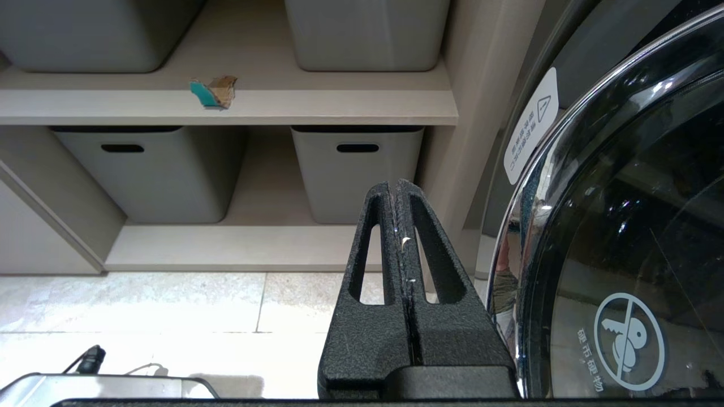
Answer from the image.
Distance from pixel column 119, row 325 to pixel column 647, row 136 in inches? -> 37.0 inches
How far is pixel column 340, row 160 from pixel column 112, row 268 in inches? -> 23.6 inches
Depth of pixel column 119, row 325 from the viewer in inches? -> 30.3 inches
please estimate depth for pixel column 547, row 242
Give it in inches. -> 10.4 inches
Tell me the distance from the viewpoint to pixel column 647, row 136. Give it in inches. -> 7.3 inches
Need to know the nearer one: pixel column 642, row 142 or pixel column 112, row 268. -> pixel column 642, row 142
